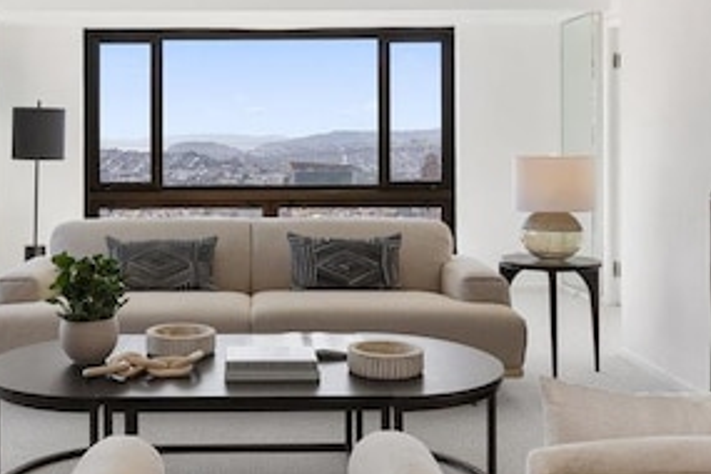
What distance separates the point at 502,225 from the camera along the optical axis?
880 cm

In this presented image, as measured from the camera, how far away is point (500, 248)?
28.8 ft

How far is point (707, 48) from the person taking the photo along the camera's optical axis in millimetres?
4940

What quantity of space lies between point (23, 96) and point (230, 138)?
1681mm

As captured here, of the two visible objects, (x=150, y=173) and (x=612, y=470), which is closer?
(x=612, y=470)

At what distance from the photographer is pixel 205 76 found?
865cm

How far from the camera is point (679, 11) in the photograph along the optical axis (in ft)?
17.2

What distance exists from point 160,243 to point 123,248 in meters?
0.20

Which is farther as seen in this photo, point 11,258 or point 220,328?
point 11,258

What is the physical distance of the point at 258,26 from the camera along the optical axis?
8423 mm

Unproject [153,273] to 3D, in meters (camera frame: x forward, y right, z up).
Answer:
(5.42, -1.04, -0.19)

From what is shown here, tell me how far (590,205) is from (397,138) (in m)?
3.36

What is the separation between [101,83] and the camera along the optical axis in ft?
27.8

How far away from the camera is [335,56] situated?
8.77 meters

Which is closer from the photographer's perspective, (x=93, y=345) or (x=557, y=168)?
(x=93, y=345)

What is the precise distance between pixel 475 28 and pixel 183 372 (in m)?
5.97

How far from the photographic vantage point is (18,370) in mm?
3363

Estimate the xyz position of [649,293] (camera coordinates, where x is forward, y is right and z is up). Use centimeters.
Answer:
(572, 152, -30)

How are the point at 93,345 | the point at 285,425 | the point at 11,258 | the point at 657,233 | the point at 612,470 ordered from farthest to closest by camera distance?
the point at 11,258 > the point at 657,233 > the point at 285,425 > the point at 93,345 > the point at 612,470

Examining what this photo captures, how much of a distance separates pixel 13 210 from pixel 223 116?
185 cm

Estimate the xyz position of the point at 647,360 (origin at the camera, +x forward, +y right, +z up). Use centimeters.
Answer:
(578, 152, -66)

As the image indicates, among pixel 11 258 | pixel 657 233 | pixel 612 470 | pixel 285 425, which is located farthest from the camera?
pixel 11 258

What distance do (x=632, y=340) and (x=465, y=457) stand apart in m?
2.14
